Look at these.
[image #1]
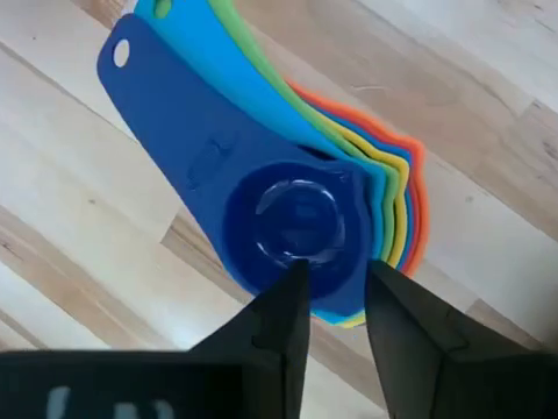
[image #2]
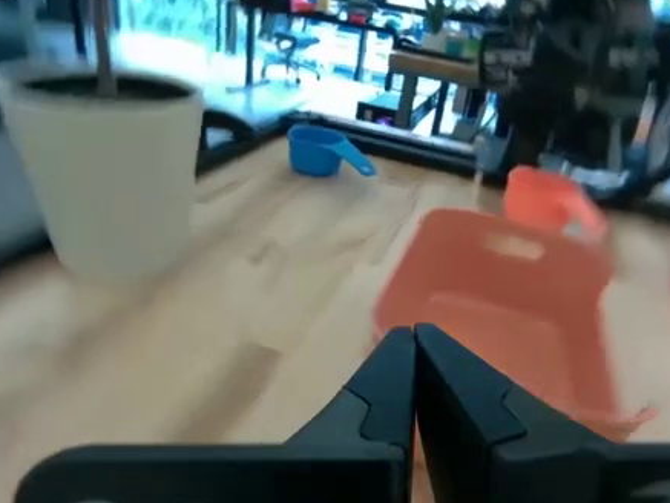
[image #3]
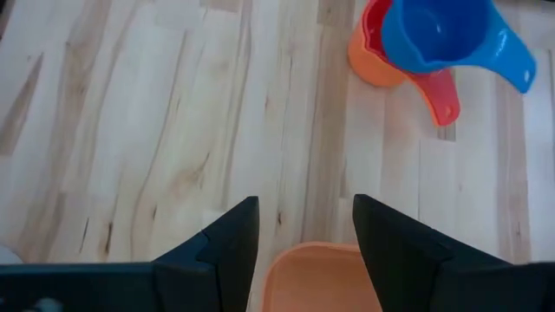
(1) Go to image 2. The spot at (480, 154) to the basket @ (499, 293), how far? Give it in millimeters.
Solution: 402
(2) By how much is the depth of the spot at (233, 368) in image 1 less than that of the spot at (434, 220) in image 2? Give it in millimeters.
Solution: 344
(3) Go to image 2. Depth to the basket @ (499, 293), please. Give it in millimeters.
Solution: 392
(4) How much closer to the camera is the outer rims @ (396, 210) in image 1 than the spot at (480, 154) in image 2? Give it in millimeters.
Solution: 626
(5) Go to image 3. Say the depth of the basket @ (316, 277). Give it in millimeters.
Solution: 267
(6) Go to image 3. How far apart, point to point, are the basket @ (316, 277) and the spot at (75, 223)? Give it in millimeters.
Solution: 229
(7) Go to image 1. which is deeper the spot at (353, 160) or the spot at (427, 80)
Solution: spot at (427, 80)
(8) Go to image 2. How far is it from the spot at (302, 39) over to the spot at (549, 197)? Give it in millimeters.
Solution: 3617
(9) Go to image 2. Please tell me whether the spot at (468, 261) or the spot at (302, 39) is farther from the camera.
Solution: spot at (302, 39)
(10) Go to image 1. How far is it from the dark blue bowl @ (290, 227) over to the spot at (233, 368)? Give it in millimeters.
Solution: 93
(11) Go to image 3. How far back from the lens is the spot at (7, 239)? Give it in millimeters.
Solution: 243
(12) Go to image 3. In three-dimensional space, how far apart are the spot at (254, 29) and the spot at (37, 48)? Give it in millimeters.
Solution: 223
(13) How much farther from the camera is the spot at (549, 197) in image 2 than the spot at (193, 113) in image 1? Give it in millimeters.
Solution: 417
